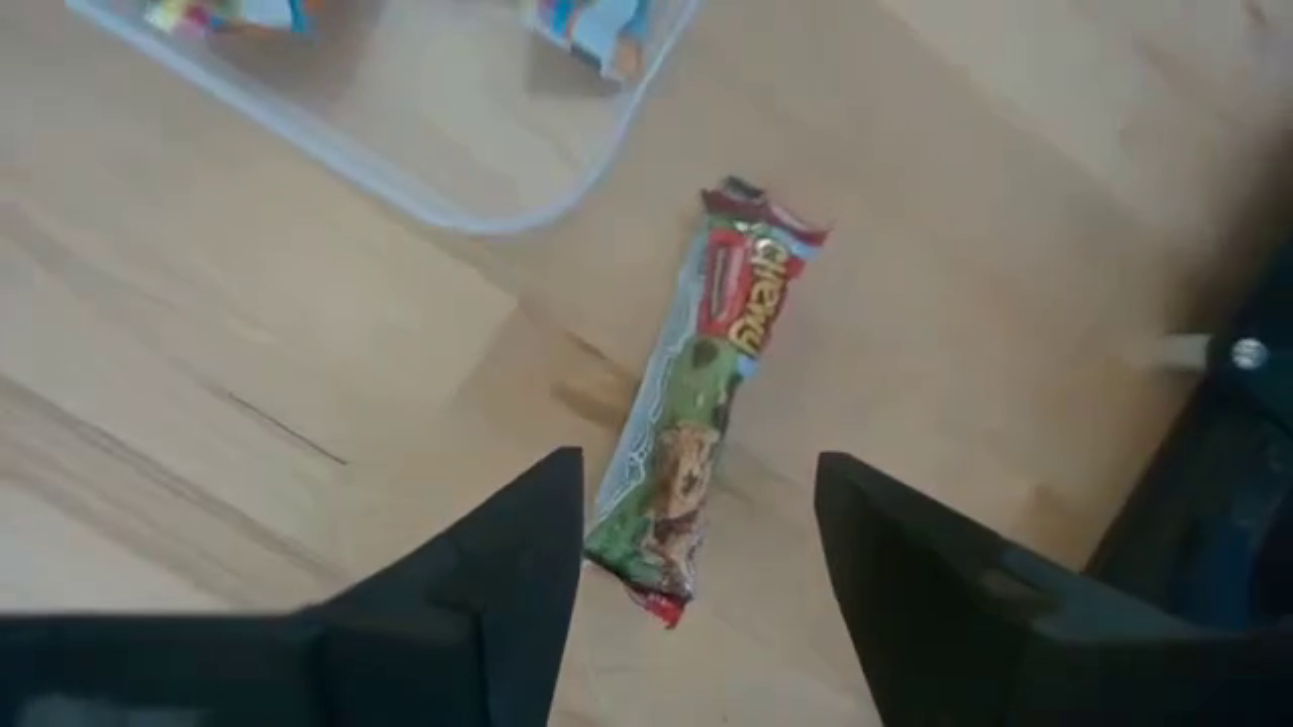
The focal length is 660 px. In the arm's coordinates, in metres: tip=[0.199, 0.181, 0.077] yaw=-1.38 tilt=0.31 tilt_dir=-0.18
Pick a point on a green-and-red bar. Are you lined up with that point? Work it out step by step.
Green-and-red bar: pixel (706, 412)
Where the gripper would land: (656, 417)
Offset right in the picture ≈ 0.013 m
Offset up in the picture ≈ 0.002 m
Picture right, in the arm's axes = (cos(yaw), sin(yaw)) = (cos(-1.38), sin(-1.38)) = (0.190, -0.982)
Picture up, in the arm's axes = (-sin(yaw), cos(yaw)) = (0.982, 0.190)
Move = offset right × picture right + offset up × picture up = 0.013 × (0.190, -0.982) + 0.002 × (0.982, 0.190) = (0.004, -0.012) m
Goal = tip + move = (0.199, 0.181) + (0.004, -0.012) = (0.203, 0.169) m
Distance to move = √(0.004² + (-0.012)²) = 0.013 m
Lined up (within 0.02 m)? 0.013 < 0.02, so yes
